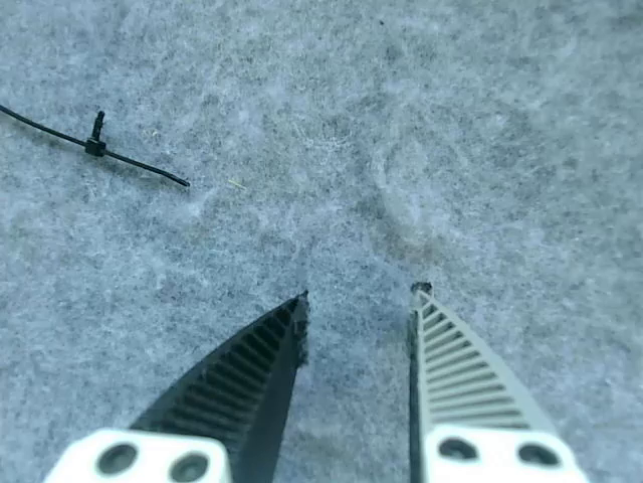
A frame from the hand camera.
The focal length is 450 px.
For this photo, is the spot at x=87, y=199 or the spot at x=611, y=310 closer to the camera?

the spot at x=611, y=310

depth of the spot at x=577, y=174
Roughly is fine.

15 cm

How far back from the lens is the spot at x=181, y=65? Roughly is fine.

17 cm

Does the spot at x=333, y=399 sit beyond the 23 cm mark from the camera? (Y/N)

N

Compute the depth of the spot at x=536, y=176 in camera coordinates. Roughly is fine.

15 cm

